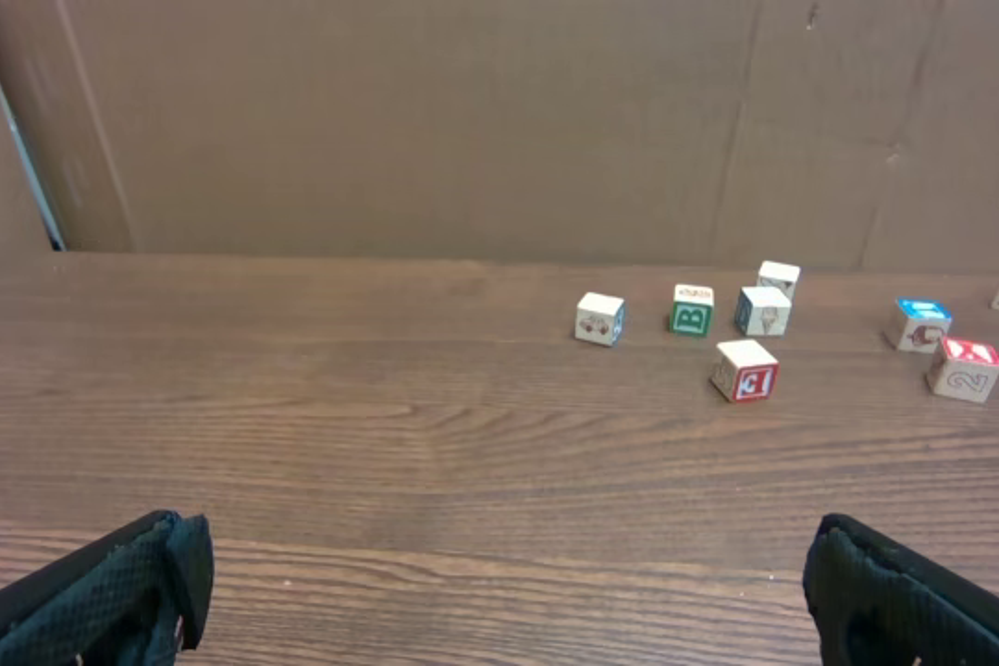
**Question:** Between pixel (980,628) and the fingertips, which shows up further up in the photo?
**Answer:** the fingertips

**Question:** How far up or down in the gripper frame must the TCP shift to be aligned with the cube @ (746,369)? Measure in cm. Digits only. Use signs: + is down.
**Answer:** 12.3

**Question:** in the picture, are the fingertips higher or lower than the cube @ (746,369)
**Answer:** lower

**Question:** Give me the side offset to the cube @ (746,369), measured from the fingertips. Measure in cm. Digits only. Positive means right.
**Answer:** 17.1

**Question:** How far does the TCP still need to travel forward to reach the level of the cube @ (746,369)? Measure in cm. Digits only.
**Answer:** 27.5

